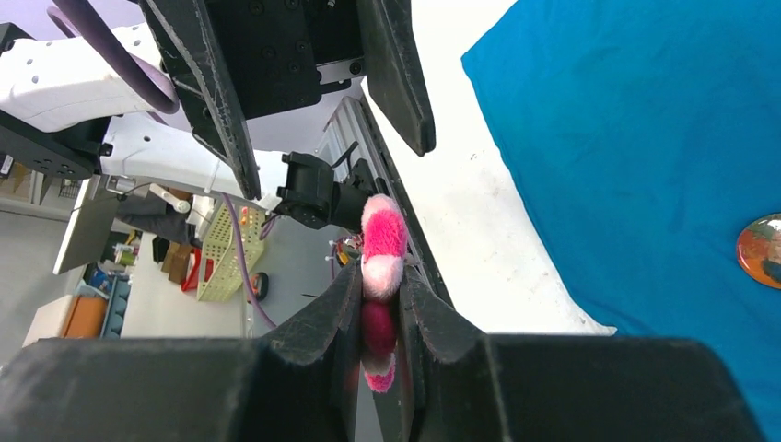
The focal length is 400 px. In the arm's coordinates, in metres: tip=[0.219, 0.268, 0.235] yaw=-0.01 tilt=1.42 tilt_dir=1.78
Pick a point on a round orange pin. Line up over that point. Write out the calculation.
Round orange pin: at (760, 235)
Where the gripper would land: (646, 330)
Error right in the picture ~ 0.077 m
Error up in the picture ~ 0.044 m
Picture right, in the arm's axes = (cos(yaw), sin(yaw)) = (cos(-0.01), sin(-0.01)) = (1.000, -0.010)
Picture up, in the arm's axes = (-sin(yaw), cos(yaw)) = (0.010, 1.000)
Move = error right * picture right + error up * picture up = 0.077 * (1.000, -0.010) + 0.044 * (0.010, 1.000) = (0.077, 0.043) m
New position = tip + move = (0.219, 0.268) + (0.077, 0.043) = (0.296, 0.311) m
Length of the move = sqrt(0.077**2 + 0.043**2) = 0.088 m
Lined up already (within 0.02 m)? 0.088 >= 0.02, so no
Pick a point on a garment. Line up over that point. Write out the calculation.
Garment: at (627, 87)
Where the gripper would land: (646, 330)
Error right in the picture ~ 0.036 m (as if seen from straight overhead; perspective puts the point's pixel left of the landing spot)
Error up in the picture ~ 0.188 m
Picture right, in the arm's axes = (cos(yaw), sin(yaw)) = (cos(-0.01), sin(-0.01)) = (1.000, -0.010)
Picture up, in the arm's axes = (-sin(yaw), cos(yaw)) = (0.010, 1.000)
Move = error right * picture right + error up * picture up = 0.036 * (1.000, -0.010) + 0.188 * (0.010, 1.000) = (0.038, 0.188) m
New position = tip + move = (0.219, 0.268) + (0.038, 0.188) = (0.257, 0.456) m
Length of the move = sqrt(0.038**2 + 0.188**2) = 0.192 m
Lined up already (within 0.02 m)? 0.192 >= 0.02, so no
